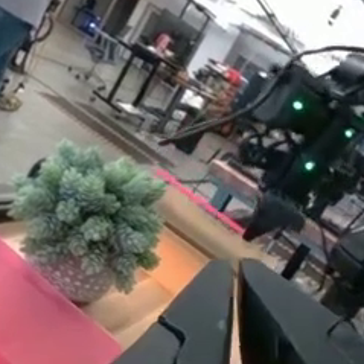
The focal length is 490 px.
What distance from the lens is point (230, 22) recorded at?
5.116m

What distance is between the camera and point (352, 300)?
2.313 ft

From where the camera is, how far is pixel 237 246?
2.594 ft

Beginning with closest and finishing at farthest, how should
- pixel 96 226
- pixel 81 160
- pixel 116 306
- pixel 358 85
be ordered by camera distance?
pixel 96 226 → pixel 81 160 → pixel 116 306 → pixel 358 85

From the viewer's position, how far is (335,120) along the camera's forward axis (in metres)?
0.593

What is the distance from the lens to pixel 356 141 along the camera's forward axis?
0.614 metres

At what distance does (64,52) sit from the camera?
18.040 ft

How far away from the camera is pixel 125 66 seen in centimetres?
541.5

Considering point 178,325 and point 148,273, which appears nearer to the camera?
point 178,325

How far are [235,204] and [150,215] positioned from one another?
150.7cm

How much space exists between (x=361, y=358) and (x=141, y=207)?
0.397 meters

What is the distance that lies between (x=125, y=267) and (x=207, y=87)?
4.963 meters

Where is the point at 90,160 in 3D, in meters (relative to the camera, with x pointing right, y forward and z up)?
(-0.083, 0.456, 0.019)

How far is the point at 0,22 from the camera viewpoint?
2865mm

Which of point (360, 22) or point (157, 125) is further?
point (157, 125)

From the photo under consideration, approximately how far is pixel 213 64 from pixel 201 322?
5.316 meters

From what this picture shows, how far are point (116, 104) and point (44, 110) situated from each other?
2.651ft

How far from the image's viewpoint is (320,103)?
57.3 centimetres

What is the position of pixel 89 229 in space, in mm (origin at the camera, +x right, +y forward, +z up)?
(-77, 414, -40)

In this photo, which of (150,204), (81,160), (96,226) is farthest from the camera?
(150,204)

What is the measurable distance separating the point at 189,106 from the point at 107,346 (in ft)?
16.684

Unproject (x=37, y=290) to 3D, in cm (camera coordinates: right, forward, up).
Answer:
(-10.6, 36.3, -8.0)

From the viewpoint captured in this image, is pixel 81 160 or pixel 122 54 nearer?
pixel 81 160
